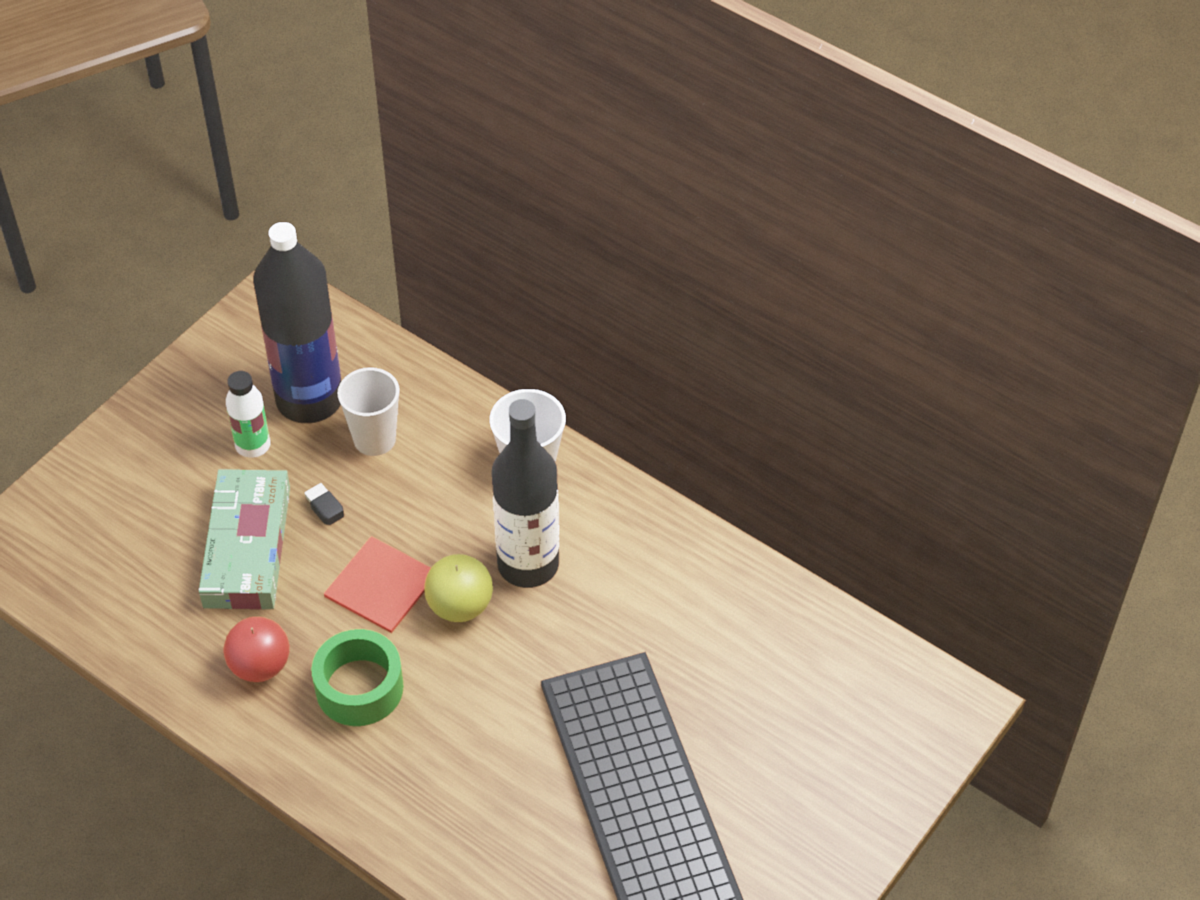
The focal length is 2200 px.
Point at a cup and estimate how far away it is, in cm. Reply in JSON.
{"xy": [370, 409], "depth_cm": 278.5}
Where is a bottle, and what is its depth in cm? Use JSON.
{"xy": [525, 503], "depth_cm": 251.7}
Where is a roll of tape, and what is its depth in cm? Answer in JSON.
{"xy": [352, 651], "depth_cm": 257.7}
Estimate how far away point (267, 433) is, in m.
2.77
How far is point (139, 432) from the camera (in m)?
2.80
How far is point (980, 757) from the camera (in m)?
2.52
